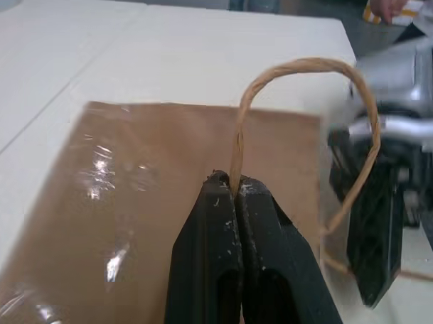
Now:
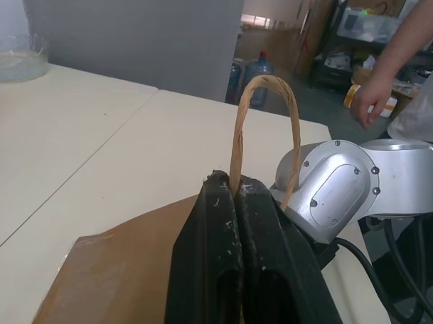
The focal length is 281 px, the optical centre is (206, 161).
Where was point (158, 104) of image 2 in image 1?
[145, 20]
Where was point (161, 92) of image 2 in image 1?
[151, 8]
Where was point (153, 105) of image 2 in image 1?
[140, 21]
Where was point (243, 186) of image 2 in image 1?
on the gripper
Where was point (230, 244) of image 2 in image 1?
on the gripper
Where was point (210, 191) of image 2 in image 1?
on the gripper
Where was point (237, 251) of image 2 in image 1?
on the gripper
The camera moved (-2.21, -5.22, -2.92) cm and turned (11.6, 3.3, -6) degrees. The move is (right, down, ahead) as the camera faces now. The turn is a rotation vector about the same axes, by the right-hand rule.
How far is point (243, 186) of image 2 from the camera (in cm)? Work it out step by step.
In image 1: it moves with the camera, so can't triangulate
Depth ≈ 7.8 cm
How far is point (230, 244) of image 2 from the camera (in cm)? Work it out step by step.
In image 1: it moves with the camera, so can't triangulate
Depth ≈ 6.1 cm
